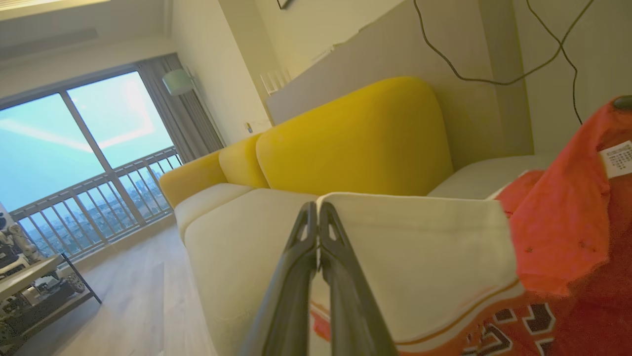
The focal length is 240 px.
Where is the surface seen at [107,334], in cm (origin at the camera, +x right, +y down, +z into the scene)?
(-115.7, 81.1, 127.1)

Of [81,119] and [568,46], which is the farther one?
[81,119]

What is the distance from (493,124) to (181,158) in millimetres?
3565

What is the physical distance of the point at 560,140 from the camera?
78.2 cm

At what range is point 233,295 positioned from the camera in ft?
1.879

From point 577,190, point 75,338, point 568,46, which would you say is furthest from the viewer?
point 75,338

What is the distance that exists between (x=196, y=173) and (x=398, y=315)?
277.9 cm

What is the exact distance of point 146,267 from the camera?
2.054 m

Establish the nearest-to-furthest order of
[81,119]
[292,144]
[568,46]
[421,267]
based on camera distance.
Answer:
[421,267]
[568,46]
[292,144]
[81,119]

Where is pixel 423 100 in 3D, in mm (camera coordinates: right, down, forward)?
(333, -274, 740)

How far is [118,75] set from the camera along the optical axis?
3010 millimetres

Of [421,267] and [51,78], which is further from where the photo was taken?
[51,78]

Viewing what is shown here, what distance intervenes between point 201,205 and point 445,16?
1.717 m

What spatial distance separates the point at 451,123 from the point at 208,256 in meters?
0.949

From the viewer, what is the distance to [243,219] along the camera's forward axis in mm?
1057

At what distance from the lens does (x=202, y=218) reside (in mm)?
1390

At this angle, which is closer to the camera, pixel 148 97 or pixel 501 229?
pixel 501 229

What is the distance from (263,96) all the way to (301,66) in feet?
1.221

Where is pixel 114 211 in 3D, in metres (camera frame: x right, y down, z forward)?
(-2.677, 0.306, 3.117)

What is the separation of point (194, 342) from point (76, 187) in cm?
320.7

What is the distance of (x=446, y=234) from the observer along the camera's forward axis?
12.5 cm

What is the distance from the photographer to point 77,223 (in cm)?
291.3

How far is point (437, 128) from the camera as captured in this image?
0.779 meters
